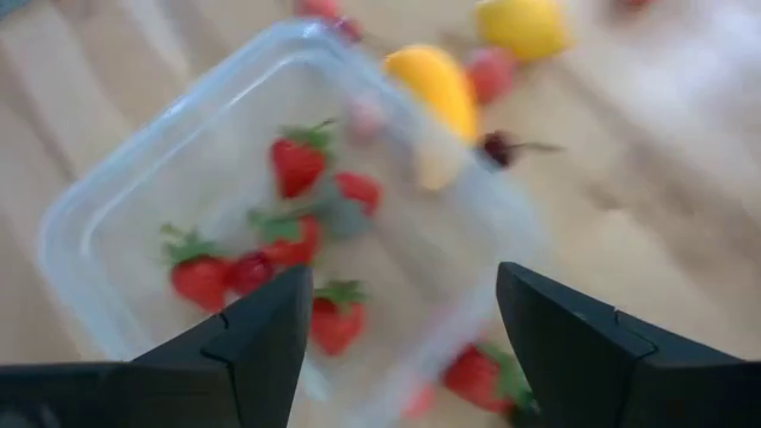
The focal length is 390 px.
(1) Before I do anything, I need to know how wide the pink fruit located at (490, 64) is.
Solution: ~2.7 centimeters
(2) What distance is the strawberry located at (337, 326) from the camera at?
Solution: ~19.9 centimeters
(3) The pink fruit located at (490, 64) — depth?
Solution: ~23.9 centimeters
